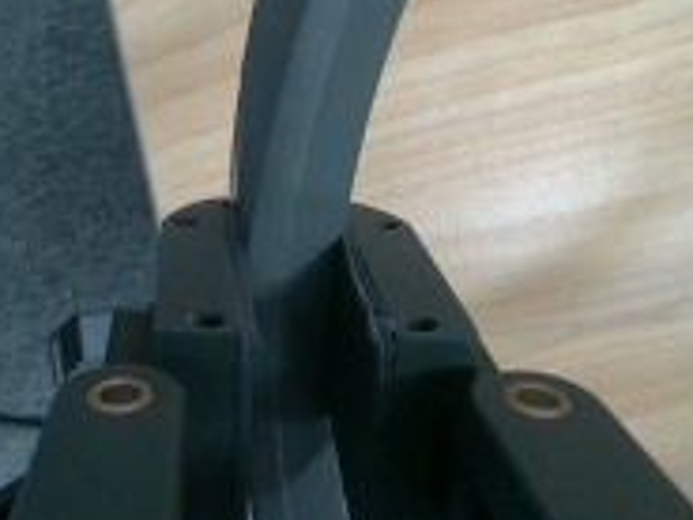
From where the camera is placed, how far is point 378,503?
0.272 feet

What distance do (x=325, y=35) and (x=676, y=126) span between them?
18.1 centimetres

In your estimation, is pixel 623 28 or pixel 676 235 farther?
pixel 676 235

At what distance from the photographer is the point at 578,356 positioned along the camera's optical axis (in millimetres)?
260

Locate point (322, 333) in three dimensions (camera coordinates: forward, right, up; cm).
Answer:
(9.7, -0.3, -0.9)

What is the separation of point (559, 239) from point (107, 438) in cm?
19.4

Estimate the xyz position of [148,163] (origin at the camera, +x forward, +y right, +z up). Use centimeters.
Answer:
(19.6, -4.9, 2.4)

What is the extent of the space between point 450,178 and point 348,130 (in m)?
0.138

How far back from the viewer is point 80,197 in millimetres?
822

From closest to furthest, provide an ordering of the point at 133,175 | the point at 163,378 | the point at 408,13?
the point at 163,378, the point at 408,13, the point at 133,175

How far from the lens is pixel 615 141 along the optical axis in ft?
0.774

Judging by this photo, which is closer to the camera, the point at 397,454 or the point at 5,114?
the point at 397,454

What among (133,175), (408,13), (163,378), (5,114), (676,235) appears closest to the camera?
(163,378)

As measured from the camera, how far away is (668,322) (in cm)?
26.6

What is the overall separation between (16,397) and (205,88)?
0.792m

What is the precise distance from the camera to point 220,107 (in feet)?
0.645

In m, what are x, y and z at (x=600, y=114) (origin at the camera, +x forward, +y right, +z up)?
(0.231, 0.066, 0.039)

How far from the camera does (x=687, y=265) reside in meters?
0.260

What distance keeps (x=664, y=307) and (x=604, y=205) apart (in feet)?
0.138

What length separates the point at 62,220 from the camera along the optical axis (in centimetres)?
82.3

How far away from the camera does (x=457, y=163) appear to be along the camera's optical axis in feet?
0.733

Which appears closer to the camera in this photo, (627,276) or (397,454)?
(397,454)
